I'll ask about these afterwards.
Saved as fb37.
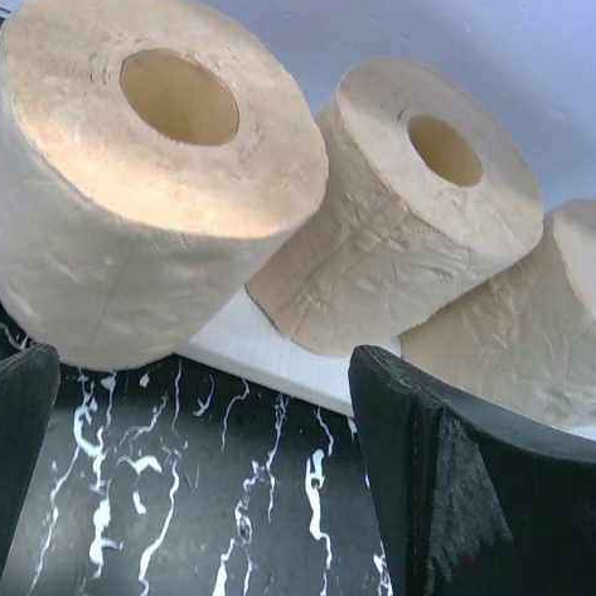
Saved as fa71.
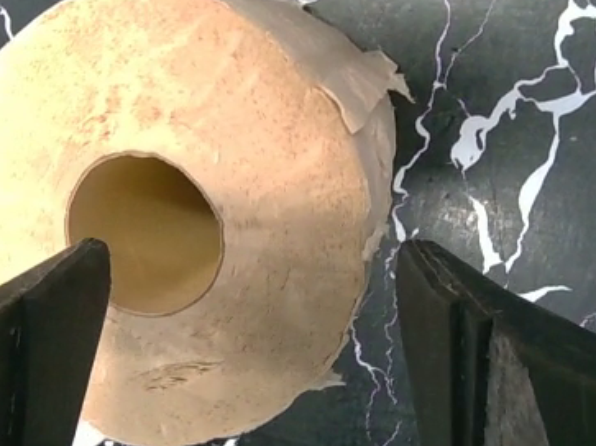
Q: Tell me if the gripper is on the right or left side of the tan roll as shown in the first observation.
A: Left
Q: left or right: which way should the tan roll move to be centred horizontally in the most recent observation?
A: Right
